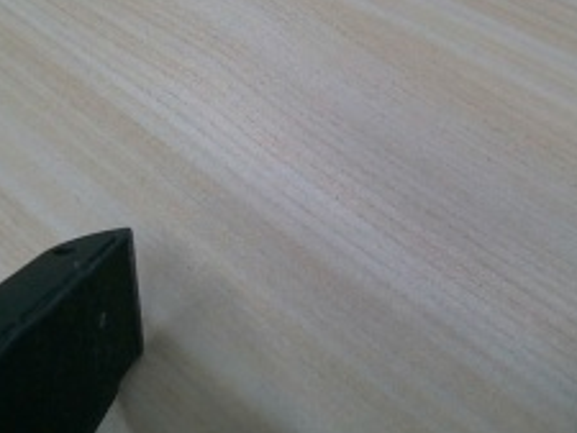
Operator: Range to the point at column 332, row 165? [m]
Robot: 0.113 m
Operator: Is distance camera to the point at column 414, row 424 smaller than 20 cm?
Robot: Yes
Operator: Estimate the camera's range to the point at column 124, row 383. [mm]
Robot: 99 mm
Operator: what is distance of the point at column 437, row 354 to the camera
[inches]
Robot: 3.7 in
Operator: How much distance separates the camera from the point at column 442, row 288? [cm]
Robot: 10.0 cm
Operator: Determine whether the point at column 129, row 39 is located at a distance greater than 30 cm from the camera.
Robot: No
